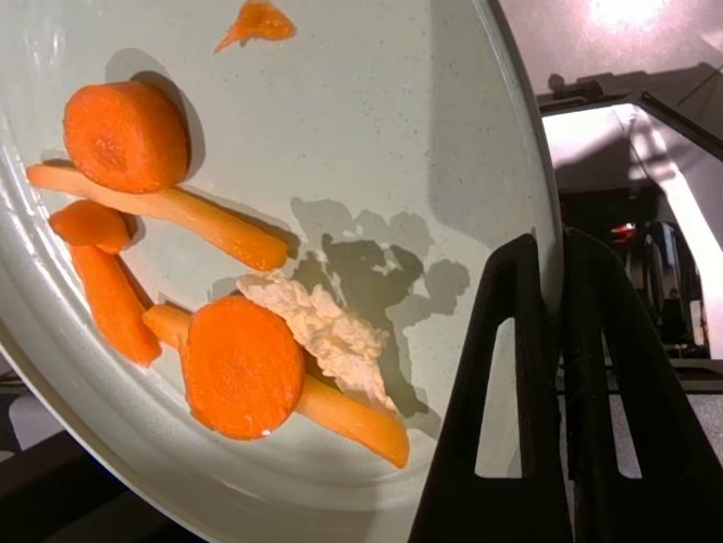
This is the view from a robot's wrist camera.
### I'd like the distance from the camera to the point at (x=176, y=421). A rough figure will do.
24 cm.

### Can you tell if the point at (x=673, y=27) is closer to the camera than the point at (x=689, y=174)? True or false?
False.

### I want to know how far the point at (x=681, y=269) is from the camera. A rough figure will do.
78 cm.

### Report the depth value at the point at (x=713, y=280). A rough figure will do.
76 cm.

### Need depth of the point at (x=665, y=16) from the camera. A rough figure will do.
87 cm.

### how far away is the point at (x=650, y=206) from the camera in this shot
A rough figure will do.
77 cm.

